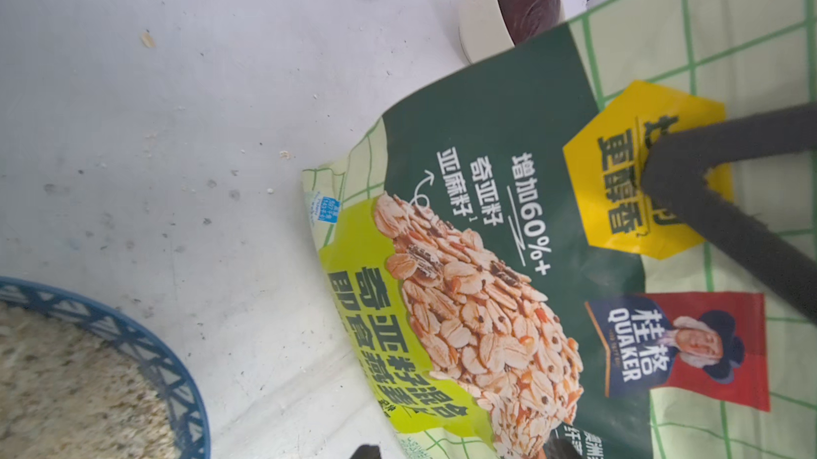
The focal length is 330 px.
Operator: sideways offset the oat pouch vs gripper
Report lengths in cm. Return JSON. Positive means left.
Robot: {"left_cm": -3.2}
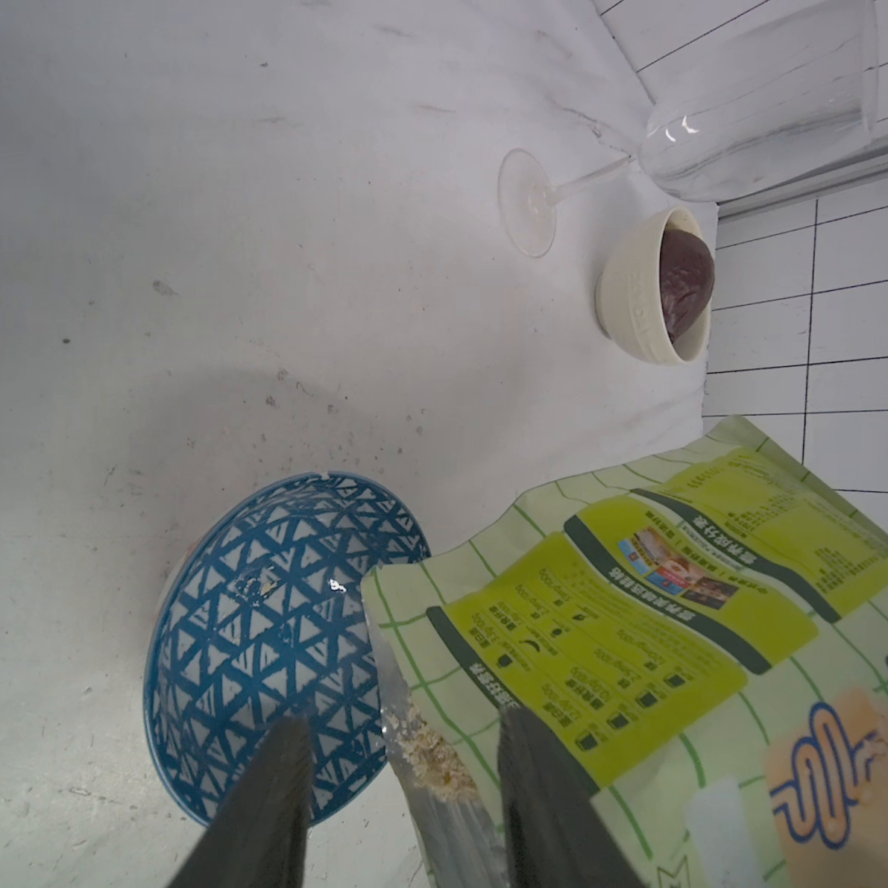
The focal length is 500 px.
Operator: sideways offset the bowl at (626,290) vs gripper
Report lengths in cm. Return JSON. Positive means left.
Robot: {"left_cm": -18.6}
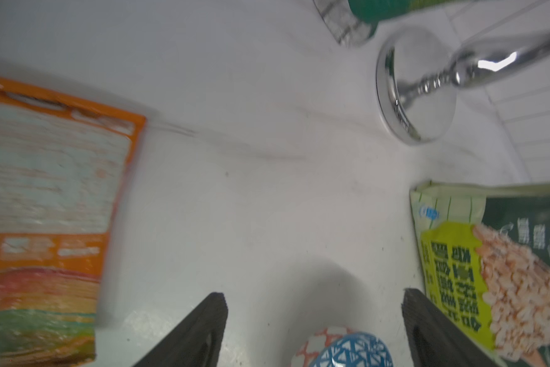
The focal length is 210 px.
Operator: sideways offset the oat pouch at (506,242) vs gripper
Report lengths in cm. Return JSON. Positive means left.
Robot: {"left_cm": -22.2}
